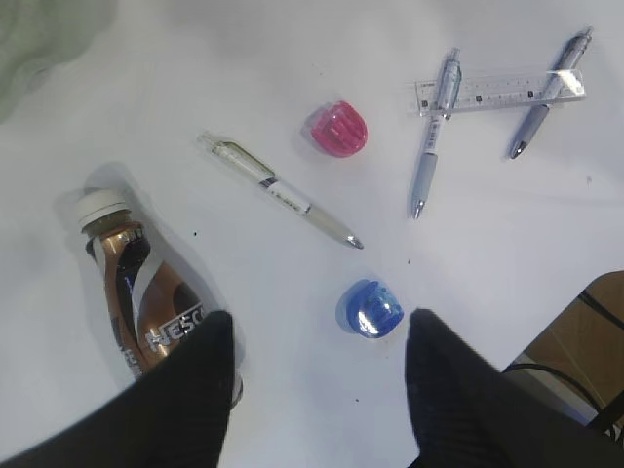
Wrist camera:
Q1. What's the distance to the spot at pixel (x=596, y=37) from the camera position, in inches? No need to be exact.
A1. 17 inches

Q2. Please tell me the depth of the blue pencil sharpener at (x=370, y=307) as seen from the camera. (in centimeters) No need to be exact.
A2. 37 centimeters

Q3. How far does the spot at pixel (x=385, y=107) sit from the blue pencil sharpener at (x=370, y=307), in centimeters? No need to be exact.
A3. 16 centimeters

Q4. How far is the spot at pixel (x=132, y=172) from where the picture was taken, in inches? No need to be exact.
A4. 14 inches

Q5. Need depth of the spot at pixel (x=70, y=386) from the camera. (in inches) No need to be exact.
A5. 13 inches

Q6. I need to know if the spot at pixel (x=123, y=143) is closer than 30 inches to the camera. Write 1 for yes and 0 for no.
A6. 1

